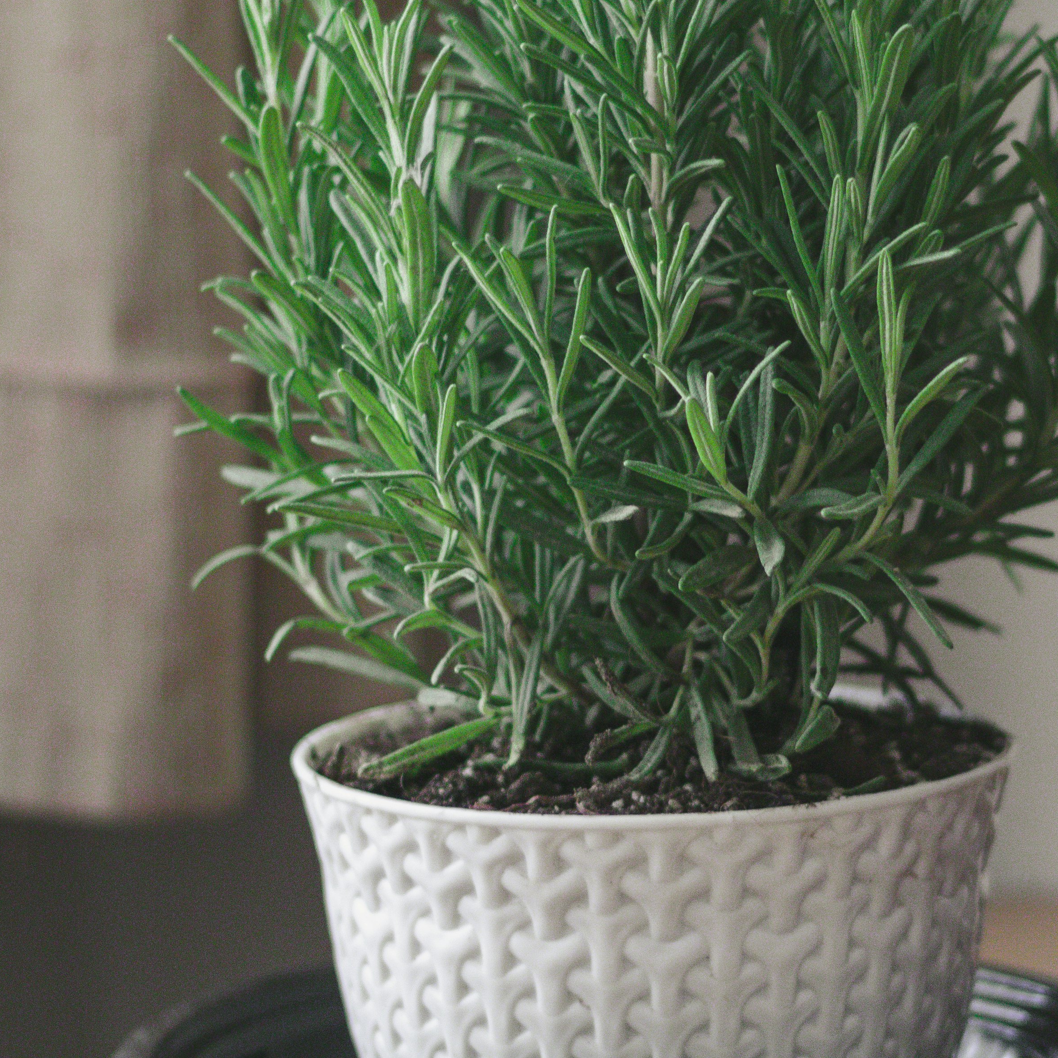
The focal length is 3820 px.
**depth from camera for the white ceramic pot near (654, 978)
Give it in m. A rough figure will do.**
0.70 metres.

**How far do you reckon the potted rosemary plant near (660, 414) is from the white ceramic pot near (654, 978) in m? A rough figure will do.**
0.10 metres.

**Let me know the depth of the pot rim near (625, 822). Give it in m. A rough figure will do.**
0.69 metres.

